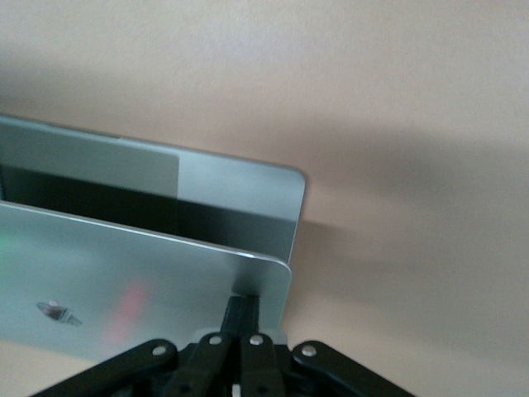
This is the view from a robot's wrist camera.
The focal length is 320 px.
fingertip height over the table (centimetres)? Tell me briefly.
The tips are 7.4 cm up.
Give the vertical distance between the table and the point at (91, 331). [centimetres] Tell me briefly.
It's 6.3 cm up.
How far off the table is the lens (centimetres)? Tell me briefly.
It's 20.5 cm up.
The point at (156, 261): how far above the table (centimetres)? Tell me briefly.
Its height is 7.7 cm.
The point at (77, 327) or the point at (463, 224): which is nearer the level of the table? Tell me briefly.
The point at (463, 224) is lower.
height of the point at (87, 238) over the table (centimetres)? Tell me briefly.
Its height is 7.9 cm.
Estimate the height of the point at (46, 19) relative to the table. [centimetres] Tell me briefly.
It's 0.0 cm up.
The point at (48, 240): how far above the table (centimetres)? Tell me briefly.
Its height is 7.8 cm.
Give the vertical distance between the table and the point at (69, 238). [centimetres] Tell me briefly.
Its height is 7.8 cm.
